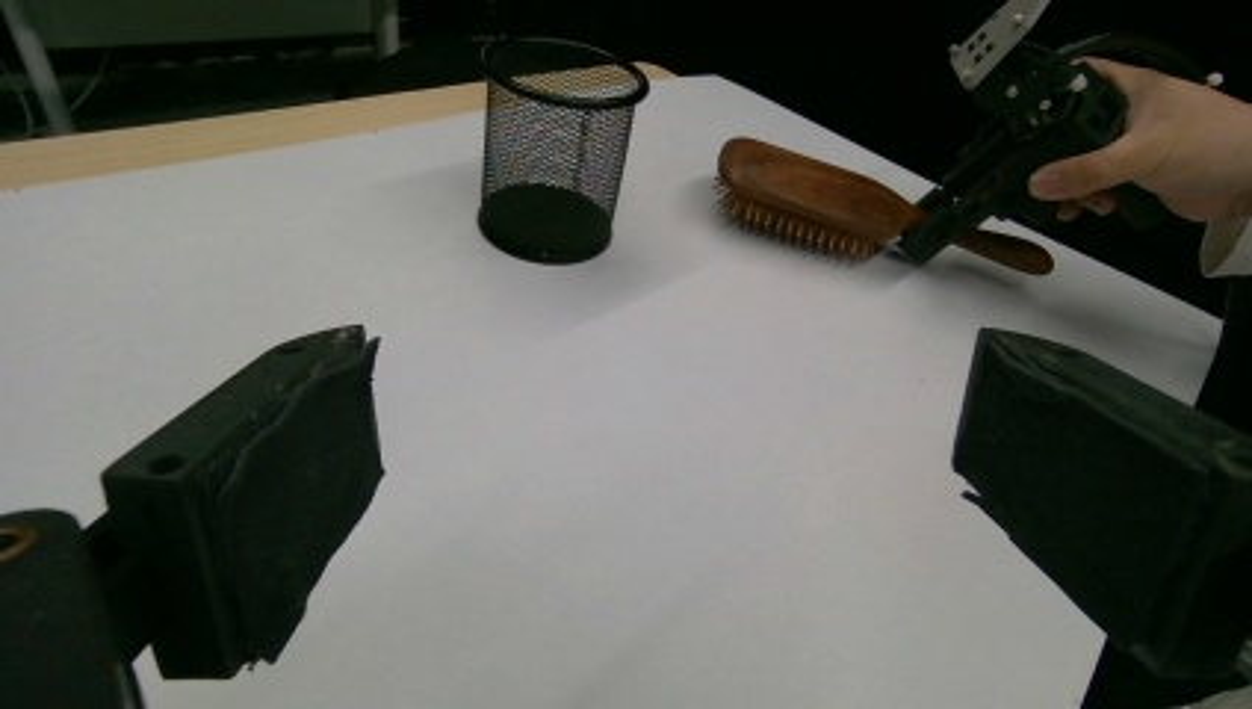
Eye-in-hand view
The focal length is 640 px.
The cup is roughly 7.4cm across.
The longest side of the cup is approximately 12.6cm.
The actual distance between the cup at pixel (550, 199) and the wooden hairbrush at pixel (801, 199) is close to 17.1cm.
